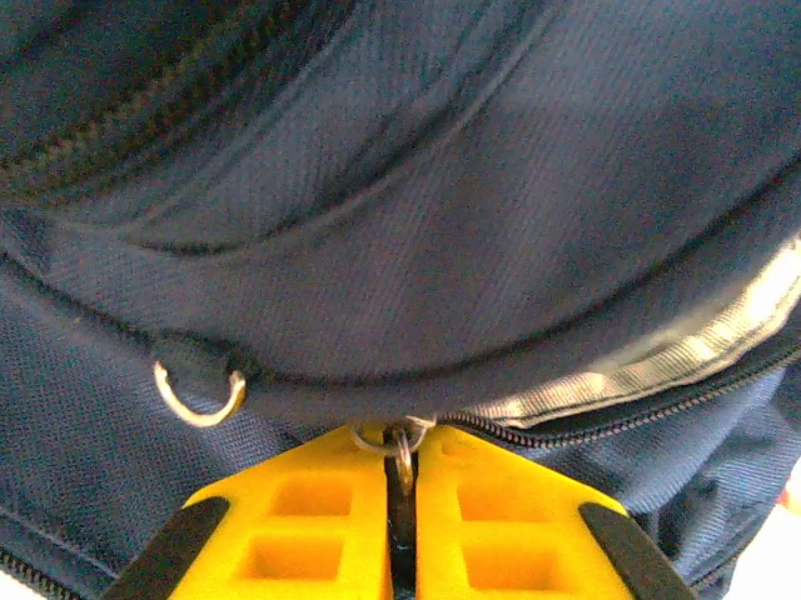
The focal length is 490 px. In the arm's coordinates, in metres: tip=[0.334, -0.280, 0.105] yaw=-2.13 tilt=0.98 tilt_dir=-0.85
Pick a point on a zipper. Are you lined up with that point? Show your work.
Zipper: pixel (466, 421)
Going straight down, the gripper lands at: (403, 450)
Offset right in the picture ≈ 0.006 m
Offset up in the picture ≈ 0.004 m
Picture right, in the arm's axes = (cos(yaw), sin(yaw)) = (cos(-2.13), sin(-2.13)) = (-0.531, -0.848)
Picture up, in the arm's axes = (-sin(yaw), cos(yaw)) = (0.848, -0.531)
Move = offset right · picture right + offset up · picture up = 0.006 · (-0.531, -0.848) + 0.004 · (0.848, -0.531) = (0.000, -0.007) m
New position = tip + move = (0.334, -0.280) + (0.000, -0.007) = (0.334, -0.287) m
Length of the move = √(0.000² + (-0.007)²) = 0.007 m
Lined up (within 0.02 m)? 0.007 < 0.02, so yes
